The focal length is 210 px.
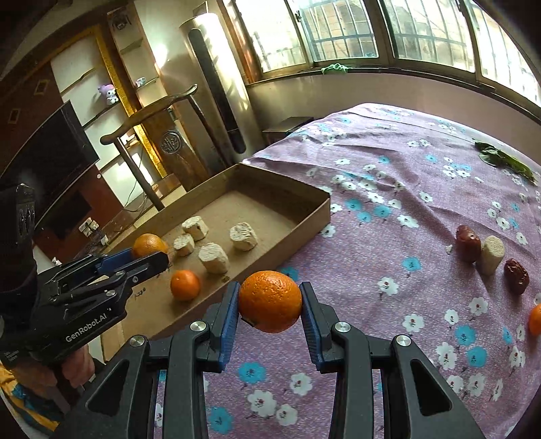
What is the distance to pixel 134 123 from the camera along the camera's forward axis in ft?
1.883

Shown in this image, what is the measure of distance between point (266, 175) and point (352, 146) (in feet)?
0.667

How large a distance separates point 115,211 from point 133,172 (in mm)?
1434

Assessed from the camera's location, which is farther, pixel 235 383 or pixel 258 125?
pixel 258 125

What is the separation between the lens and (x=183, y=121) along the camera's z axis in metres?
1.641

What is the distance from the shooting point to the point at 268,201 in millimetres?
303

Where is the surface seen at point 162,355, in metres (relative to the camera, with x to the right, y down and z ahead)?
(-0.040, 0.046, 0.061)

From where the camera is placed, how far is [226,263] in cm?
22.2

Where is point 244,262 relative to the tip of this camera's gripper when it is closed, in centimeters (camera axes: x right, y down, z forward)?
(-2.6, -0.4, 10.2)

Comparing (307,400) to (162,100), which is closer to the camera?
(307,400)

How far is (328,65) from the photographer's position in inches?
44.46

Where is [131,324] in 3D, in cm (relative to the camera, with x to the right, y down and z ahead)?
(-17.0, 11.4, 20.0)

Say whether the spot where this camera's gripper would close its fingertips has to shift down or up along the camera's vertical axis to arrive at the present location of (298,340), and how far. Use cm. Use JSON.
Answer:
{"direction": "down", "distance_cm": 5.5}

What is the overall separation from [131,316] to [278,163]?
34.8 centimetres

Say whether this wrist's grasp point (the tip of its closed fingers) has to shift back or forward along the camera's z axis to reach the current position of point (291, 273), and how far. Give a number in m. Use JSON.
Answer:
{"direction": "forward", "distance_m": 0.081}

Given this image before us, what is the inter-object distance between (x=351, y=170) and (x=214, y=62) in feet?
5.707

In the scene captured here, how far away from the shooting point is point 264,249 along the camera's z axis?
0.238 metres

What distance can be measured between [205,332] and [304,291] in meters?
0.055

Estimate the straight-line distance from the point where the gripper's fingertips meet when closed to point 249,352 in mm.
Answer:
78

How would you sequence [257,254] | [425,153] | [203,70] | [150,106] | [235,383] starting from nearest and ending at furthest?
[235,383] < [257,254] < [425,153] < [150,106] < [203,70]

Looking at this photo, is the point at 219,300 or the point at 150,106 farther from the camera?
the point at 150,106

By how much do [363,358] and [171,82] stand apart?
2188 mm

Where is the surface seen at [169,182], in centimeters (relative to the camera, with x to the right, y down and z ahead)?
(-89.6, -46.3, 170.6)

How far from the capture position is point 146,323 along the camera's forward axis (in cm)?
19.7

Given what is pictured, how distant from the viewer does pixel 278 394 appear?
128 mm

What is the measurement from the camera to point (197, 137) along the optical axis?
1.811m

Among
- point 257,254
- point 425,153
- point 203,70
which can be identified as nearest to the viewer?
point 257,254
